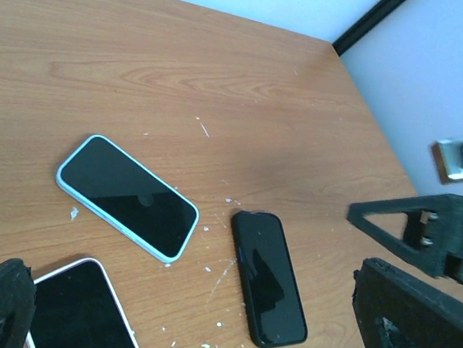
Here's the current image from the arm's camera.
axial distance tip to the black phone case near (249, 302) (mm): 199
gripper line to the black phone case, vertical (wrist cam) (mm; positive means down): +231
left or right from the jaws to the black phone case: right
